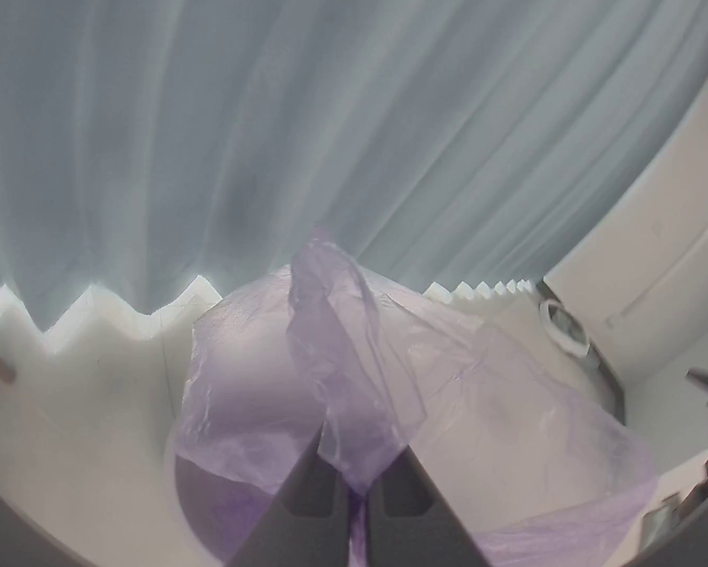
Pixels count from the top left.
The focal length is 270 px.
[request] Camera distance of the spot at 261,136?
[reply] ~33.6 cm.
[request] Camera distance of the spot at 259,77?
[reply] ~28.4 cm.
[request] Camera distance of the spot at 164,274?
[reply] ~38.2 cm.
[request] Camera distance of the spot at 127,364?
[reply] ~37.7 cm.
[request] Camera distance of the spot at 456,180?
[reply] ~54.2 cm.
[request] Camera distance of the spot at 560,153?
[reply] ~59.3 cm.
